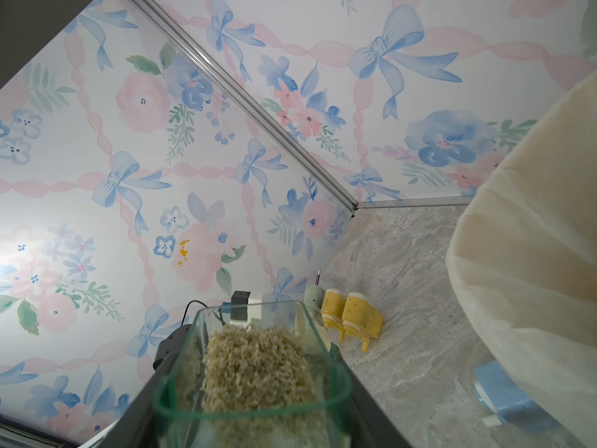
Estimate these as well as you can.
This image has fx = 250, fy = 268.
Q1. what is distance of the spot at pixel (472,275) to the camera
[A] 46 cm
[B] 21 cm
A1. [B] 21 cm

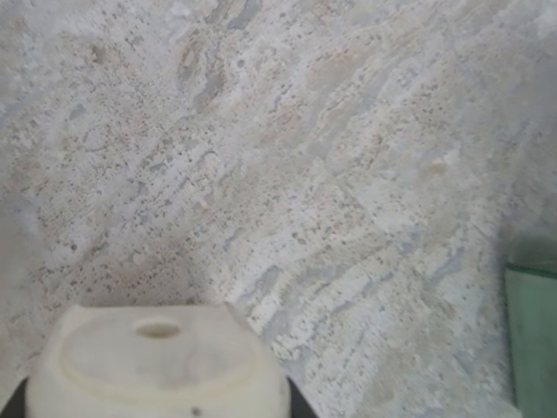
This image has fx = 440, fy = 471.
Q2. what is distance of the spot at pixel (19,184) to the camera
[A] 3 cm
[B] 1 cm
[C] 6 cm
[D] 13 cm
A2. [D] 13 cm

